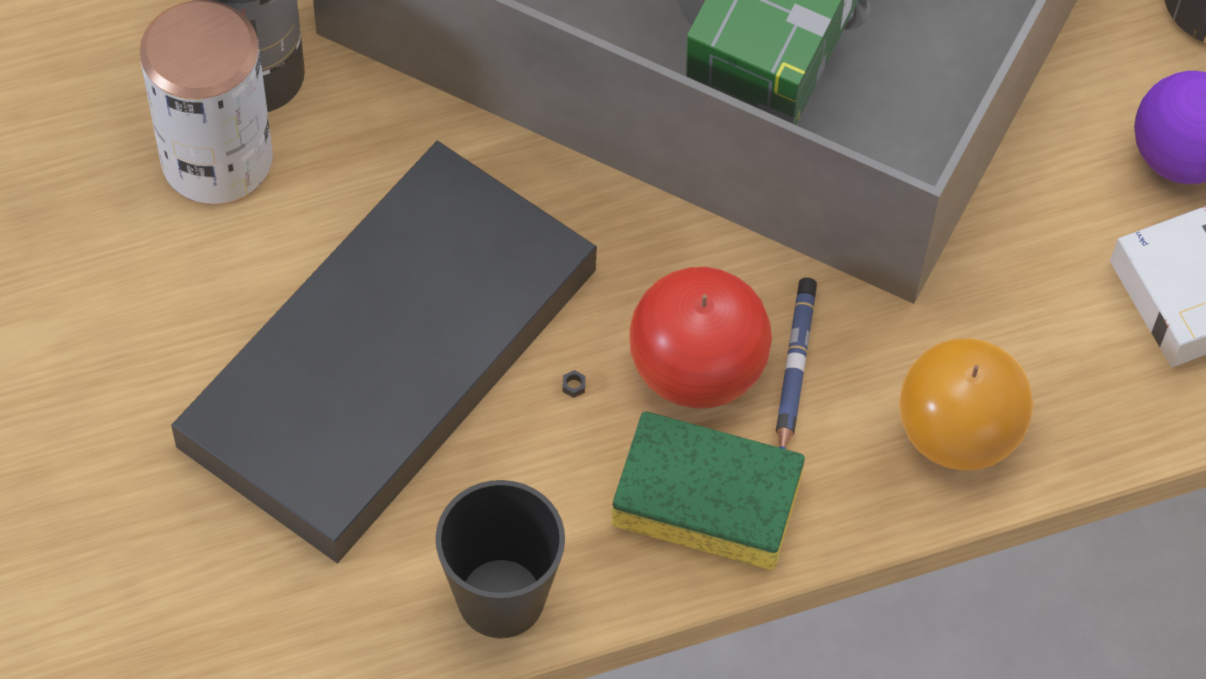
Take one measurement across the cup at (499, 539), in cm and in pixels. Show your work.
Real span ≈ 8.5 cm
Endpoints: (469, 625), (520, 482)
Apparent span = √((520 - 469)² + (625 - 482)²) = 152 px
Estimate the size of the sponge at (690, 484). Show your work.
Real span ≈ 9.6 cm
Endpoints: (624, 466), (791, 513)
Apparent span = √((791 - 624)² + (513 - 466)²) = 173 px
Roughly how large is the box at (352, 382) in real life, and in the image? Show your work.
Real span ≈ 24.0 cm
Endpoints: (249, 500), (518, 194)
Apparent span = √((518 - 249)² + (500 - 194)²) = 407 px
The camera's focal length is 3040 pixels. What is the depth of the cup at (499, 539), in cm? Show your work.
Depth = focal length × real span / apparent span = 3040 × 8.5 / 152 = 170.0 cm
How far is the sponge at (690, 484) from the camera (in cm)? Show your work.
Depth = focal length × real span / apparent span = 3040 × 9.6 / 173 = 168.7 cm
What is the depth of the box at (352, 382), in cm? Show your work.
Depth = focal length × real span / apparent span = 3040 × 24.0 / 407 = 179.3 cm
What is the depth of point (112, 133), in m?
1.809
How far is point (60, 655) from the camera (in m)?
1.648
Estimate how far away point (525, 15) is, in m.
1.714
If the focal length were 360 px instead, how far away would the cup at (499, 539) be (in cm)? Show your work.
Depth = focal length × real span / apparent span = 360 × 8.5 / 152 = 20.1 cm
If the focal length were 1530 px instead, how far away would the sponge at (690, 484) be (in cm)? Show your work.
Depth = focal length × real span / apparent span = 1530 × 9.6 / 173 = 84.9 cm
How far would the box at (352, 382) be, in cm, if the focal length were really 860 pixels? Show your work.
Depth = focal length × real span / apparent span = 860 × 24.0 / 407 = 50.7 cm
